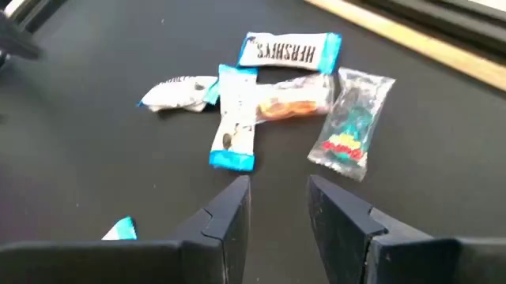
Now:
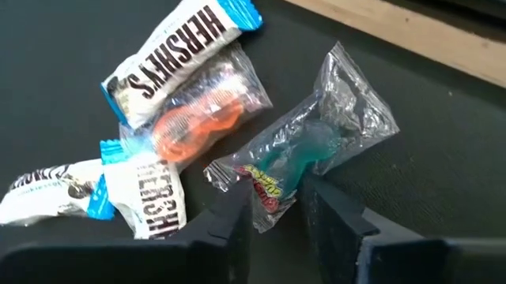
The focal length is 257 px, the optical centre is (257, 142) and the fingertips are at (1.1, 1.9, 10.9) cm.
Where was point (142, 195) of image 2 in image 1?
[239, 103]
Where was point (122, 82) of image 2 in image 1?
[255, 41]
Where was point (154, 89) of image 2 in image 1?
[264, 56]
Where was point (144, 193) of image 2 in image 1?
[240, 103]
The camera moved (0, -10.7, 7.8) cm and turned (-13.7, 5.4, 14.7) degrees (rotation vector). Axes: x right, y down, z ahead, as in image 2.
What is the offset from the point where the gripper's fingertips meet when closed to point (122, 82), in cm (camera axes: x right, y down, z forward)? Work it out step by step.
In image 1: (255, 41)
Lens distortion: small
With the camera's turn undone = (255, 41) rotated by (13.7, -5.4, -14.7) degrees = (191, -32)
Shift in y = -32 - 82 = -114 px
Pixels from centre = -32 - 142 = -174 px
Depth = (focal length · move down - pixels from centre · move ahead) / shift = (257 · (-10.7) - (-174) · 7.8) / (-114) = (-2749.9 - (-1357.2)) / (-114) = -1392.7 / (-114) = 12.2 cm
Right of the camera = (x - centre x) · depth / focal length = (122 - 257) · 12.2 / 257 = -6.4 cm
Down from the camera = (y - centre y) · depth / focal length = (82 - 142) · 12.2 / 257 = -2.8 cm
Offset = (right, down, depth) - fingertips = (-6.4, -2.8, 12.2) - (1.1, 1.9, 10.9) = (-7.5, -4.7, 1.3) cm
Between the fingers? no
